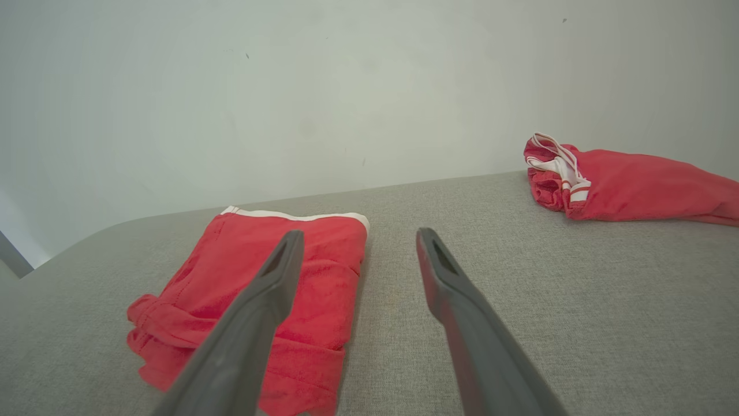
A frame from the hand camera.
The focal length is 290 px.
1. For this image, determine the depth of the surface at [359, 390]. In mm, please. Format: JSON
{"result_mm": 171}
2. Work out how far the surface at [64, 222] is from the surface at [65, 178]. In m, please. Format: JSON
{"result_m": 0.161}
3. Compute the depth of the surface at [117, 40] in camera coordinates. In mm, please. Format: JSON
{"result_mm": 551}
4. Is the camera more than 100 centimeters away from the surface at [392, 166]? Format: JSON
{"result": false}
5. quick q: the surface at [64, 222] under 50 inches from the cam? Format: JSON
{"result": true}
